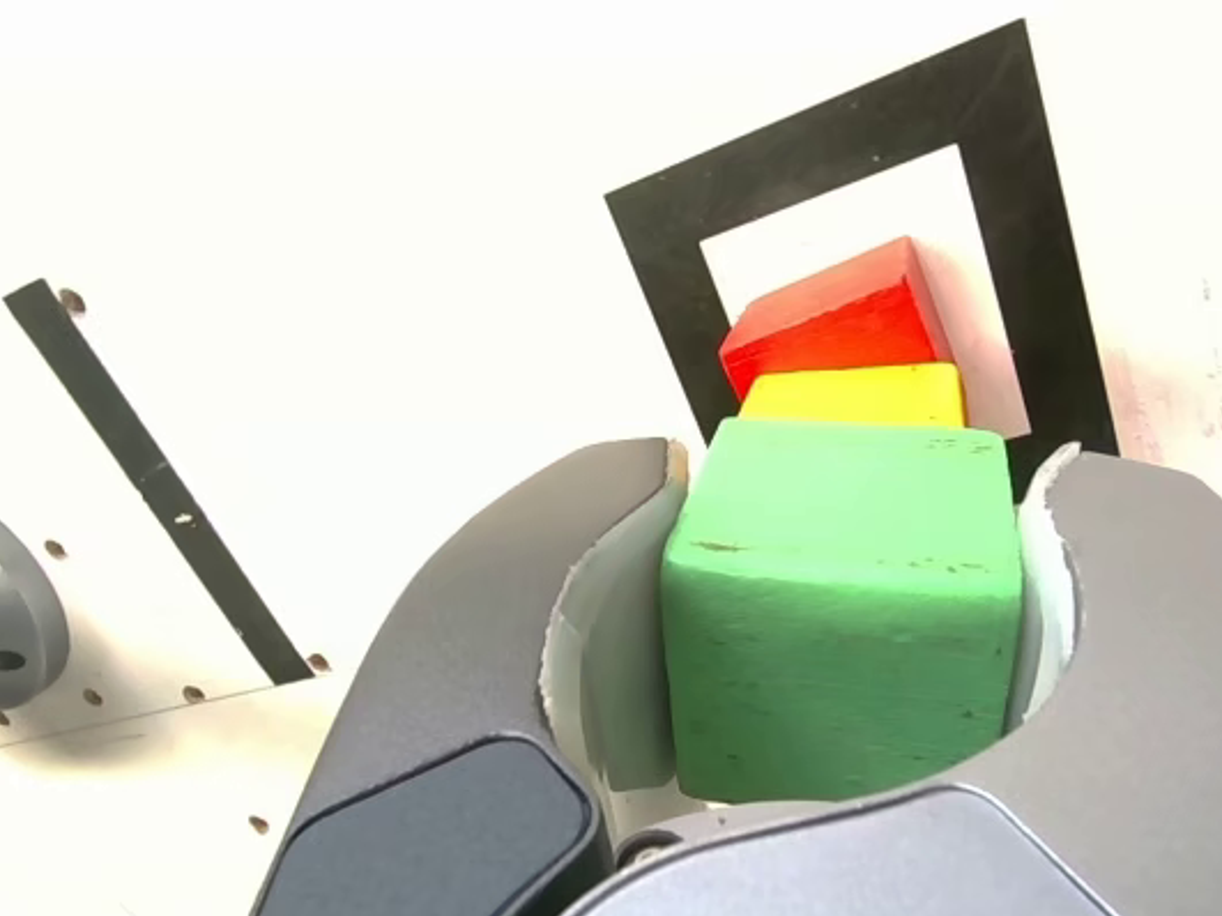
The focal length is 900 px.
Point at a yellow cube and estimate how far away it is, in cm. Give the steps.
Location: (917, 392)
Endpoints: (754, 388), (963, 395)
Size in the image = √((963 − 754)² + (395 − 388)²) = 209 px
Actual size ≈ 4.0 cm
Distance from the camera = focal length × actual size / size in the image = 900 × 4.0 / 209 = 17.2 cm
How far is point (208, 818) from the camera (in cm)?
37.5
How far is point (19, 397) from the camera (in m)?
0.29
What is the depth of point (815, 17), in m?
0.19
